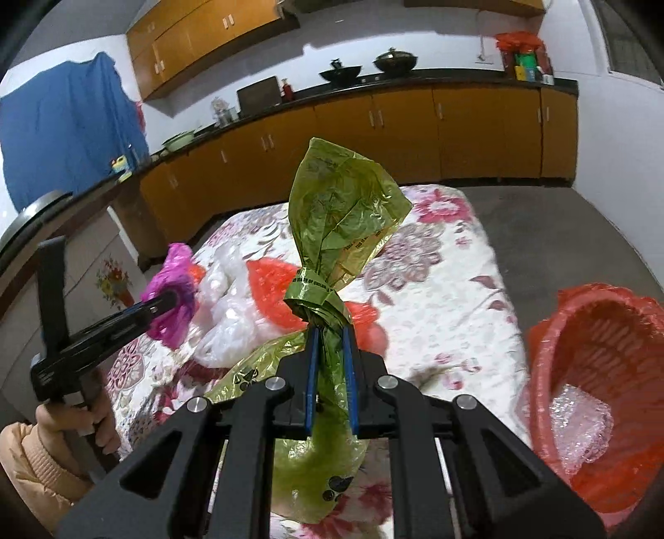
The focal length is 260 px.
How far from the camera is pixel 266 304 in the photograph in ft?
0.881

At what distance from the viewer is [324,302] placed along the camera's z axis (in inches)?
4.64

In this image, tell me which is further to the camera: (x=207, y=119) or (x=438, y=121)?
(x=207, y=119)

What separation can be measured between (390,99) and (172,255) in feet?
5.063

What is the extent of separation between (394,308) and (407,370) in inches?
3.05

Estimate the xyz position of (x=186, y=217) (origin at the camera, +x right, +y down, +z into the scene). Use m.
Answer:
(-1.155, -0.414, 1.772)

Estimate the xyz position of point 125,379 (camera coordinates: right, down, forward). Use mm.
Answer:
(-304, 162, 260)

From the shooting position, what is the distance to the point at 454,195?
435mm

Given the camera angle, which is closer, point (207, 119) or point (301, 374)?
point (301, 374)

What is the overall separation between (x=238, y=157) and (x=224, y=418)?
198.9 cm

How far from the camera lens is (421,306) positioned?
0.849 feet

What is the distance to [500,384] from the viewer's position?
0.162 m

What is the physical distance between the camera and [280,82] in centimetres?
174.4

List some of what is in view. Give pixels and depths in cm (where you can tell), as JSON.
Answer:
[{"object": "white bag", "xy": [233, 303], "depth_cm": 27.3}, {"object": "olive-green plastic bag", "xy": [336, 216], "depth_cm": 12.8}, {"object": "red basket", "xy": [598, 361]}]

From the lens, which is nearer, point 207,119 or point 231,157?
point 231,157

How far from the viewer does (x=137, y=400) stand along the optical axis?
22.9 centimetres

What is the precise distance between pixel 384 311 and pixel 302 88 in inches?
86.30

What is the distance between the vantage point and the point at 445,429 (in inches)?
2.40
